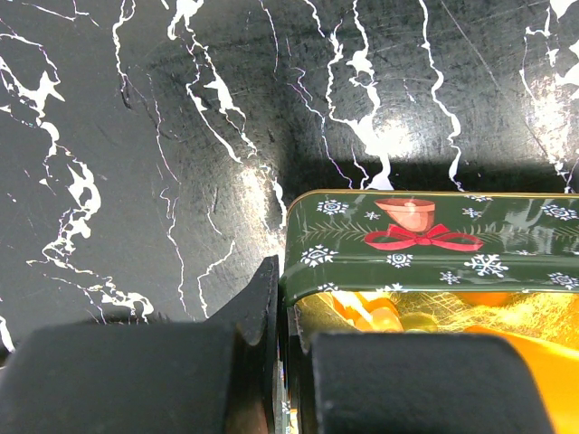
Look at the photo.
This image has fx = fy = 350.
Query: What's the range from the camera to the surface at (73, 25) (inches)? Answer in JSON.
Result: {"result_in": 6.3}
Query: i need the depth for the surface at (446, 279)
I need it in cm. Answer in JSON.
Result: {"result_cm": 9.6}
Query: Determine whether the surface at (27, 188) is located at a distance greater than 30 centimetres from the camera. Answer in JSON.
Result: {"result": false}
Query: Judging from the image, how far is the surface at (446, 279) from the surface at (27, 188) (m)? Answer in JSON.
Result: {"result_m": 0.210}
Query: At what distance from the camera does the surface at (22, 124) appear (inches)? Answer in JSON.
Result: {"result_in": 7.0}
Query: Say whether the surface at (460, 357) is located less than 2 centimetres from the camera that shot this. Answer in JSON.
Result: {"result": false}
